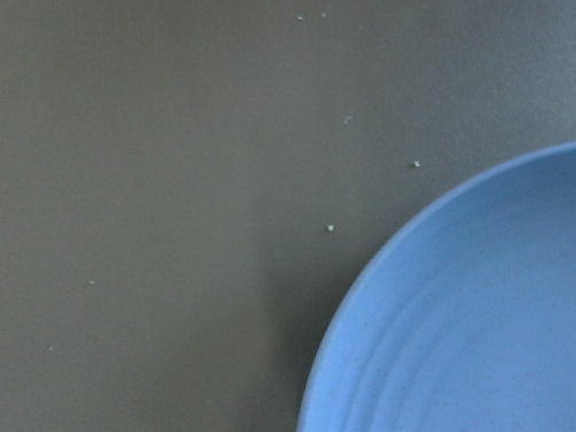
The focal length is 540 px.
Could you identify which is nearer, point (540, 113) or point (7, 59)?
point (7, 59)

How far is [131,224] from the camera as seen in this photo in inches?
6.88

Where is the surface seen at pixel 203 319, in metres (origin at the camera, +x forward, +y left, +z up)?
(0.175, 0.028, -0.034)

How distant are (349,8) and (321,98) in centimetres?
3.4

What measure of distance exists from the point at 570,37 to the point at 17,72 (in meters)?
0.195

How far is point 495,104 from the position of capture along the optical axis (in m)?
0.195

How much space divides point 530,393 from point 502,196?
6.7 centimetres

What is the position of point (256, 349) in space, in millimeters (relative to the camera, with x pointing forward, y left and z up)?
(177, 10, -44)

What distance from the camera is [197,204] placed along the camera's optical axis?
178mm

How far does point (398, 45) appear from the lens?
192mm

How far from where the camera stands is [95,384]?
16.9cm

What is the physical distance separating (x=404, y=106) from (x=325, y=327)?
0.267 ft

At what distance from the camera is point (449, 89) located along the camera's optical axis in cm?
19.3

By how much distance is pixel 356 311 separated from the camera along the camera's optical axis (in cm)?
16.5

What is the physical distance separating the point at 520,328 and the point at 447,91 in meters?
0.085

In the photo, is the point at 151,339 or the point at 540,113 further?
the point at 540,113

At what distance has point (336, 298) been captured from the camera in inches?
7.15

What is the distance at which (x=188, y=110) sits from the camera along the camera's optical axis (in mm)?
180

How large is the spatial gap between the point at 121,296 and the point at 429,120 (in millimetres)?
121

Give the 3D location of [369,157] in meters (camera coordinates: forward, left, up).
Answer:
(0.187, -0.028, 0.020)
